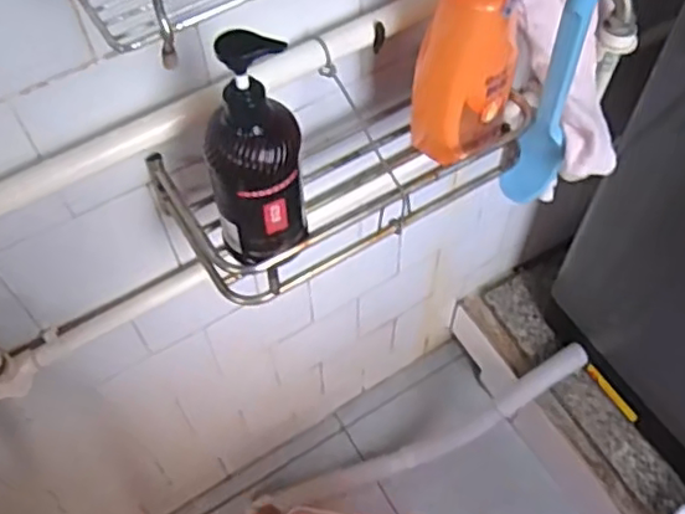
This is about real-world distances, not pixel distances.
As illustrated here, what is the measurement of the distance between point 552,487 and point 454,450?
16.8cm

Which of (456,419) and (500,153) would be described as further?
(456,419)

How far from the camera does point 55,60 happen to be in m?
0.486

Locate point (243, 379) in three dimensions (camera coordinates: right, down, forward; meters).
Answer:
(-0.147, 0.178, 1.069)

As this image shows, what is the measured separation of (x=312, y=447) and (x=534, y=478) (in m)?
0.396

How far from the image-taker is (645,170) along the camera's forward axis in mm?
904

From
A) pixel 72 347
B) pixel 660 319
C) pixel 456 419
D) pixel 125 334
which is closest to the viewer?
pixel 72 347

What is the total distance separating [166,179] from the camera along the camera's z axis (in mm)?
600

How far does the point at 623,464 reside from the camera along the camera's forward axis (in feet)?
3.883

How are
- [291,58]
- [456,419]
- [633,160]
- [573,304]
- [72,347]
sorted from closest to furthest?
[291,58], [72,347], [633,160], [573,304], [456,419]

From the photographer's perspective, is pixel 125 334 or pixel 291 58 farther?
pixel 125 334

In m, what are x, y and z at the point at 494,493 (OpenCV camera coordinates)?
(0.259, 0.402, 1.292)

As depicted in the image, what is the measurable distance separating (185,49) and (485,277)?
0.868m

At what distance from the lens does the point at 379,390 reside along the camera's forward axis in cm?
141.0

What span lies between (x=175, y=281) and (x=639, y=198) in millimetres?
598

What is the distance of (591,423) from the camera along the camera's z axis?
4.028ft

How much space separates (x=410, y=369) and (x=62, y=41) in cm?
104.9

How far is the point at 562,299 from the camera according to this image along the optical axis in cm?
118.8

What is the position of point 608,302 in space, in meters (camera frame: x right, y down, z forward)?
(0.397, 0.065, 1.106)

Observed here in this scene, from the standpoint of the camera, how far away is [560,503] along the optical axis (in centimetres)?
126.0

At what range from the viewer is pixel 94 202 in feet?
1.999

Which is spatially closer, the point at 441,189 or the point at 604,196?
the point at 441,189

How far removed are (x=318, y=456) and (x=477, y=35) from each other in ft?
3.349
